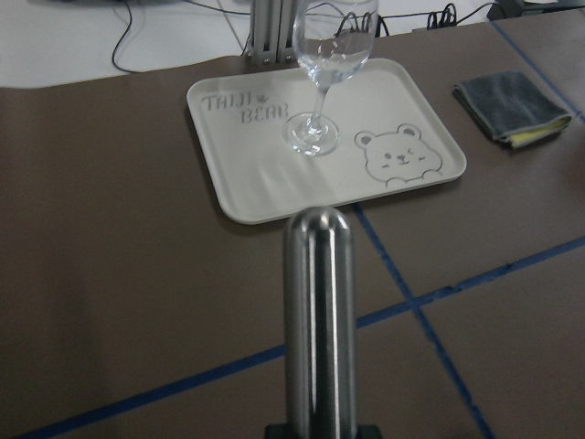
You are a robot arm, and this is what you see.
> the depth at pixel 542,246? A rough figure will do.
0.48 metres
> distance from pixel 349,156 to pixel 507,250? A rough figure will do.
0.21 metres
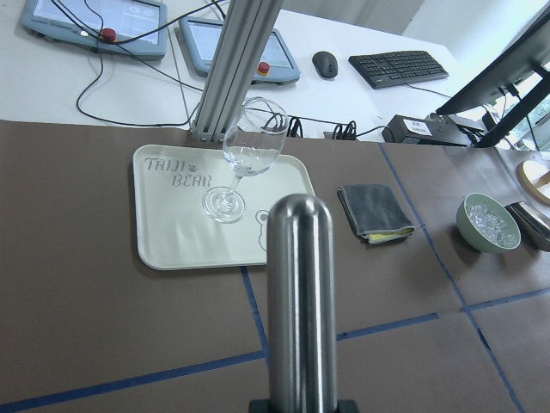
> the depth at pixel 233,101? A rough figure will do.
0.65 metres
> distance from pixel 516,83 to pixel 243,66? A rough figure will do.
0.91 metres
